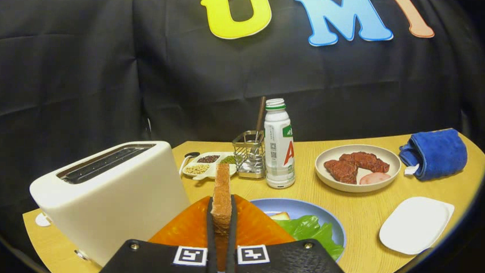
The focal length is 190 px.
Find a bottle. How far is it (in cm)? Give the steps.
Pixel: (279, 144)
Endpoints: (264, 144), (292, 142)
Apparent span = sqrt((292 - 264)^2 + (144 - 142)^2) = 28 px
Physical span: about 5.4 cm
Distance from the camera = focal length * physical span / apparent span = 190 * 5.4 / 28 = 36.6 cm
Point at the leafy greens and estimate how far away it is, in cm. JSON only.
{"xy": [310, 230], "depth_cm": 18.4}
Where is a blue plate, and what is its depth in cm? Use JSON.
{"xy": [336, 227], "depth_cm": 17.4}
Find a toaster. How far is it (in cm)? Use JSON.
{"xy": [119, 193], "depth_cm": 16.4}
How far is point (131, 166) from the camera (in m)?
0.191
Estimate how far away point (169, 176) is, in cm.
24.9
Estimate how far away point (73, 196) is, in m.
0.118
